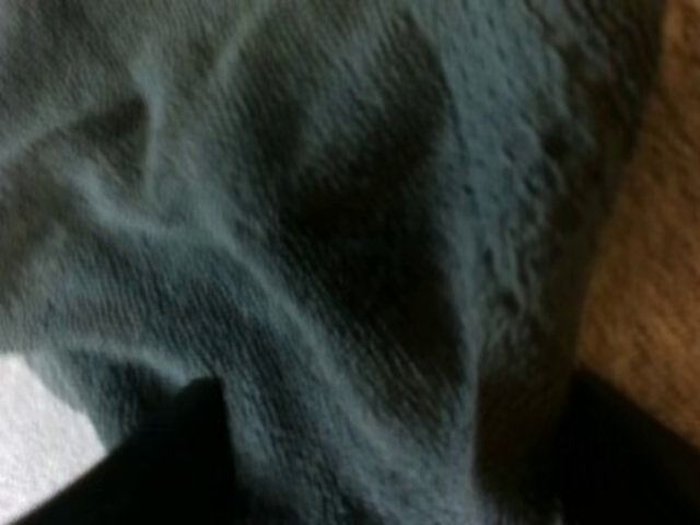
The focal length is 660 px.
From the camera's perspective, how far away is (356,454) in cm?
14.8

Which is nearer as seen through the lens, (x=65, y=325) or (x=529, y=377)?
(x=529, y=377)

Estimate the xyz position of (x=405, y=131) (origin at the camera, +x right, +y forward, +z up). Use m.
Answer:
(0.010, 0.138, 0.029)

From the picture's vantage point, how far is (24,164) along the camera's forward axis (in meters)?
0.193

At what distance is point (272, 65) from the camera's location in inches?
5.85

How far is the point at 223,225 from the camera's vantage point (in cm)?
15.5

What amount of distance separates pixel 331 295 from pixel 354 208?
0.020 meters

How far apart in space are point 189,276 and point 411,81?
2.95 inches

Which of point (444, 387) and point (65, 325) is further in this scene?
point (65, 325)

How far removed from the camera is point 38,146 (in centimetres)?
19.0

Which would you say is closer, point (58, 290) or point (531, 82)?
point (531, 82)

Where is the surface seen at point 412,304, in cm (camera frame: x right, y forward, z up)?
(1.2, 14.0, -0.7)

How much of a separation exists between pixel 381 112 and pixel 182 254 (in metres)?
0.065

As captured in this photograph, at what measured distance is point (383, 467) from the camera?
14.5 centimetres

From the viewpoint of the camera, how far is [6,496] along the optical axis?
201mm

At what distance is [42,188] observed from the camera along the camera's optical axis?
0.191m

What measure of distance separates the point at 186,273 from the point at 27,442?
0.074 m

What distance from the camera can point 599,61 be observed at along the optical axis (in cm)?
11.5

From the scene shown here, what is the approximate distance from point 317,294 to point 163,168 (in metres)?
0.054

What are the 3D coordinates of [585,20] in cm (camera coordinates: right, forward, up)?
(3.9, 11.5, 4.3)
